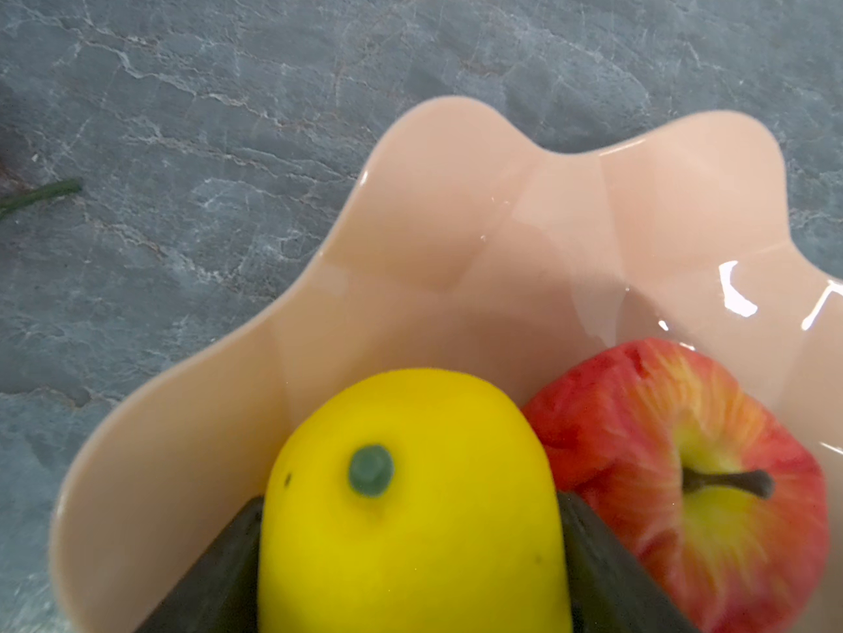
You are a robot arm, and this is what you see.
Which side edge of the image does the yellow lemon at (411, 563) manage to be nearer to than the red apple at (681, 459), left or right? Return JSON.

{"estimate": "left"}

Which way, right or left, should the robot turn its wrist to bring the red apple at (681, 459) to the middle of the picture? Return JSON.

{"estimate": "right"}

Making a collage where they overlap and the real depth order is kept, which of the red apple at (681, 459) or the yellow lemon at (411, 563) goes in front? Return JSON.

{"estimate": "the yellow lemon"}

